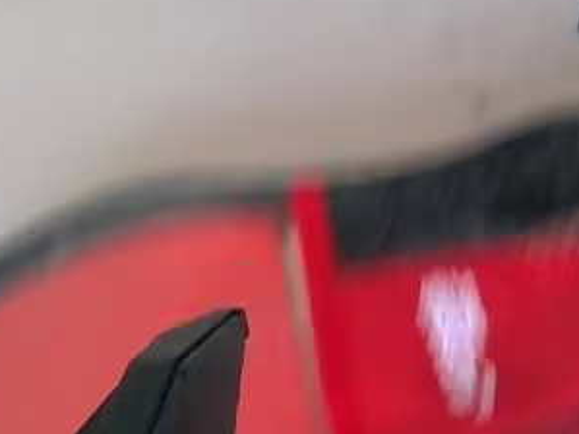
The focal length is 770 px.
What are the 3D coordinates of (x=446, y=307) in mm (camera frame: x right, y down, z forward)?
(46, 26, 219)

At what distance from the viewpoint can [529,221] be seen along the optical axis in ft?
0.765

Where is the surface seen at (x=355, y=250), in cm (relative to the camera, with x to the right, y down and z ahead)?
(2.1, 1.1, 24.4)

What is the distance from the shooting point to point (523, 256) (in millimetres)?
223

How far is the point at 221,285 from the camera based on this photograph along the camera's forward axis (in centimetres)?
26.4

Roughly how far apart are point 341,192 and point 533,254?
7.2 cm

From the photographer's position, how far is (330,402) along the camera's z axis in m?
0.212

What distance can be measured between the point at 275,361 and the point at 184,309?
0.139 feet

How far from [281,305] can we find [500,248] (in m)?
0.073

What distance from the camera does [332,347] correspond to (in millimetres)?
222

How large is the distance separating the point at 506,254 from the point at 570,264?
0.064ft

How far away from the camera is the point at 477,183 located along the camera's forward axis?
252 millimetres

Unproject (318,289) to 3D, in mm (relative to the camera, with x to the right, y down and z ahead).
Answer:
(9, 23, 237)

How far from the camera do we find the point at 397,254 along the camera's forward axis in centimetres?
23.8

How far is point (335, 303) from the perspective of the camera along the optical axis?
0.232 meters

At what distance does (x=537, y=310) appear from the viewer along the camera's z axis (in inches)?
8.24

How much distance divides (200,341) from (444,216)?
15.1 cm
